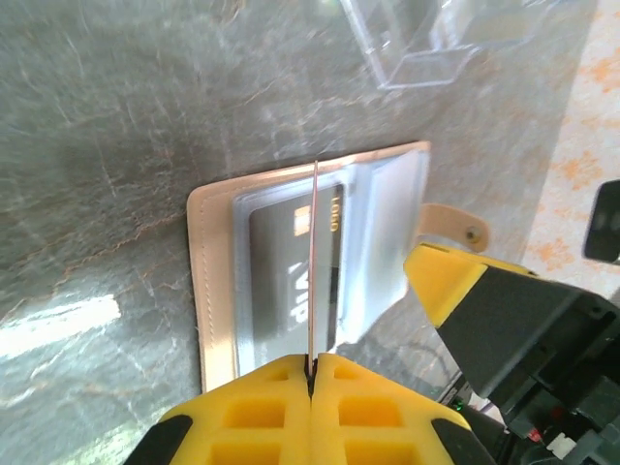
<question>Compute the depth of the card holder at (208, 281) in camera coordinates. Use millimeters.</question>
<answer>Depth: 124 mm.</answer>
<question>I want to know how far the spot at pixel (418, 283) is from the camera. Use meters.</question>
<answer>0.18 m.</answer>
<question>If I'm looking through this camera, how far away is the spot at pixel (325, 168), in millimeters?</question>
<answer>I'd estimate 156 mm.</answer>
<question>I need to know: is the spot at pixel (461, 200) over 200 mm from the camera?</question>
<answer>yes</answer>
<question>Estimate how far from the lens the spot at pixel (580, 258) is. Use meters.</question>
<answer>The spot at pixel (580, 258) sits about 0.59 m away.</answer>
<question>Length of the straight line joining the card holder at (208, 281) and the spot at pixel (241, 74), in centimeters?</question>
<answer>Roughly 7 cm in a straight line.</answer>
